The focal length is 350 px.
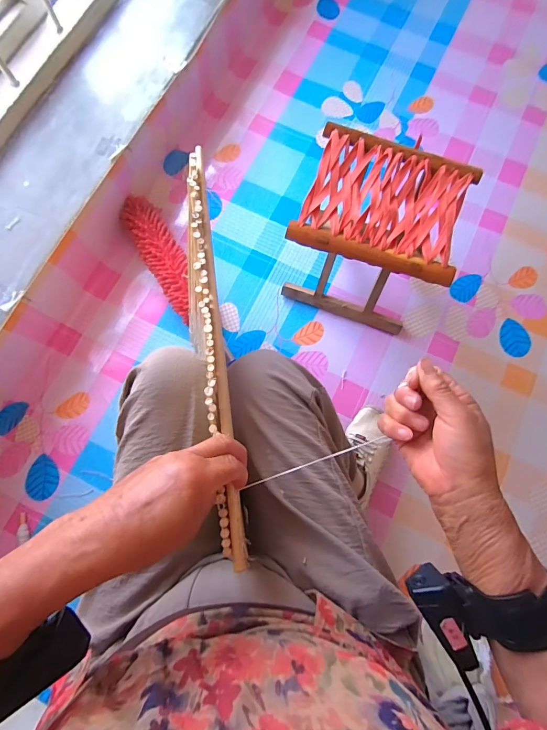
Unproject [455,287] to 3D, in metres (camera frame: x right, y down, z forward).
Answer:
(0.422, -0.179, 0.813)

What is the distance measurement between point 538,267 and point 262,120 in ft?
2.492

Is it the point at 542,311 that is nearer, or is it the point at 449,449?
the point at 449,449

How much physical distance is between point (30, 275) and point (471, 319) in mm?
920

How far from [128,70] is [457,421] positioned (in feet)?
3.048

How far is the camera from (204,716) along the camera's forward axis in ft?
0.680

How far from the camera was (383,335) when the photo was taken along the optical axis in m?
0.799

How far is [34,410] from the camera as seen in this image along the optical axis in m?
0.763

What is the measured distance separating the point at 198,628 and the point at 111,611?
0.106m

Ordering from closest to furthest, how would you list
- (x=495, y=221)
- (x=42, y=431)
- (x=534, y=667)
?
(x=534, y=667), (x=42, y=431), (x=495, y=221)

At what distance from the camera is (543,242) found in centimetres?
82.0

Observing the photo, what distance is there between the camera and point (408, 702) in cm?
21.9

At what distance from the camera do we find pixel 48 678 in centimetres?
23.2

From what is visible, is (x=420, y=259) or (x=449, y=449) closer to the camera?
(x=449, y=449)

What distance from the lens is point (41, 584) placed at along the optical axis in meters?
0.203

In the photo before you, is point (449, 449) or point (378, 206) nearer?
point (449, 449)

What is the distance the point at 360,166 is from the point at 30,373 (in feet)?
2.556

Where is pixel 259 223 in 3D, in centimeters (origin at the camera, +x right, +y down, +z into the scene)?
(-3.4, -34.5, 85.5)

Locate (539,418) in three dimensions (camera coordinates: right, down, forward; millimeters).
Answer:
(565, 113, 743)

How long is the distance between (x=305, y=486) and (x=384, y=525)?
0.448m

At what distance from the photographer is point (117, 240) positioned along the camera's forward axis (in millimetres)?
812

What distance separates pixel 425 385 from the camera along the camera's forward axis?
293 millimetres

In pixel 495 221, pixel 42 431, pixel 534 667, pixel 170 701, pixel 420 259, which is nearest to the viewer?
pixel 170 701
